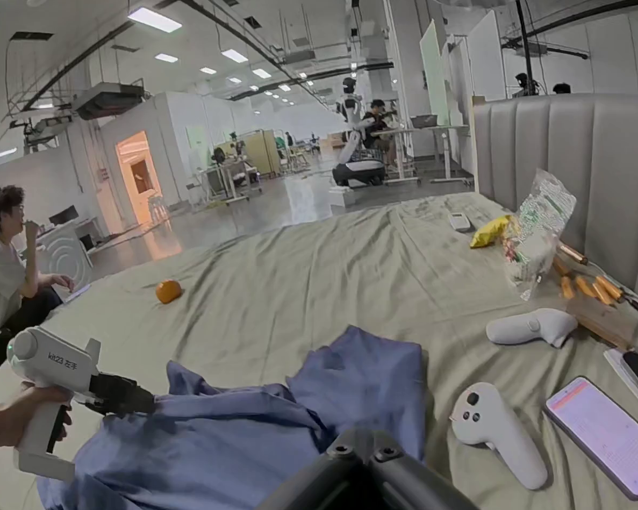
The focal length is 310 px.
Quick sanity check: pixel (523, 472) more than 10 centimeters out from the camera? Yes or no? Yes.
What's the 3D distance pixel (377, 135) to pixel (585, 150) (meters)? Roughly 3.960 meters.
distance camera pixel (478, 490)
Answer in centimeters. Roughly 19.2 centimeters.
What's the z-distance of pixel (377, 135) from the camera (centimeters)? Roughly 408.8 centimeters.
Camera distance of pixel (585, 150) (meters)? Roughly 0.421 meters.
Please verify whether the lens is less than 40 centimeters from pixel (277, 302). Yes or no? No.
